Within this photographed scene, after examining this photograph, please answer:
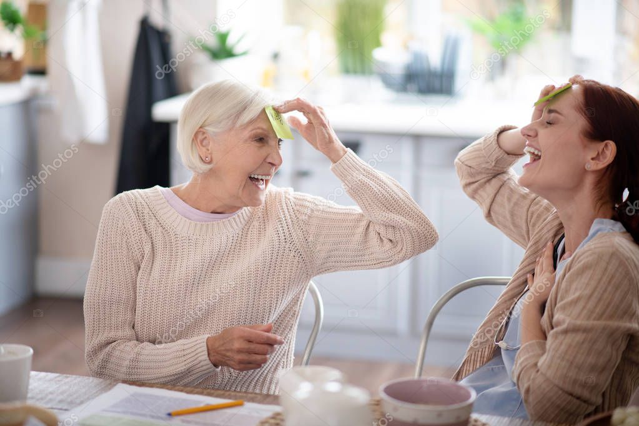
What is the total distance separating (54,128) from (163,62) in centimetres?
65

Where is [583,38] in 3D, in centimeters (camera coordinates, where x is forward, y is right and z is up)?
(353, 117, 78)

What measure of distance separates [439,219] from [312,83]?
1.03m

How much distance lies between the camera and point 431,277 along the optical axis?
3059 mm

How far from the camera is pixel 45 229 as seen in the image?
153 inches

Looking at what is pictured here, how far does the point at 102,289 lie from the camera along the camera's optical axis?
1625 millimetres

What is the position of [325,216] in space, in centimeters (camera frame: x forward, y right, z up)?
(172, 1, -1)

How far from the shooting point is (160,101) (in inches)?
135

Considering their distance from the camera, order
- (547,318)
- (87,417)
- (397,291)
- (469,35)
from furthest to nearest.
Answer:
(469,35)
(397,291)
(547,318)
(87,417)

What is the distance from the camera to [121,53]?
372 centimetres

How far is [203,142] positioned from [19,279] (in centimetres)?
232

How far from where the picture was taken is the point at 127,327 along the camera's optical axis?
163 centimetres

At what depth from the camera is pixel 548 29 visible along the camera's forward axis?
11.7ft

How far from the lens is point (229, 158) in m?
1.73

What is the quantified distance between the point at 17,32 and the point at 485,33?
7.14ft

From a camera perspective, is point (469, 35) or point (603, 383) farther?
point (469, 35)

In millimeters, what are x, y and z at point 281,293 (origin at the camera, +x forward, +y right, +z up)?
(1692, -81, -172)

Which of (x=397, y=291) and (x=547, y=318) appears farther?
(x=397, y=291)

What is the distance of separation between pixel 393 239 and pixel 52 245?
8.74 ft

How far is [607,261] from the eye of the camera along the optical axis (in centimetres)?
137

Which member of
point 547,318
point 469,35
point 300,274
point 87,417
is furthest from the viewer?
point 469,35

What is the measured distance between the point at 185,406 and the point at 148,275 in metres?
0.51

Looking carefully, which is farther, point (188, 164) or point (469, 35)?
point (469, 35)
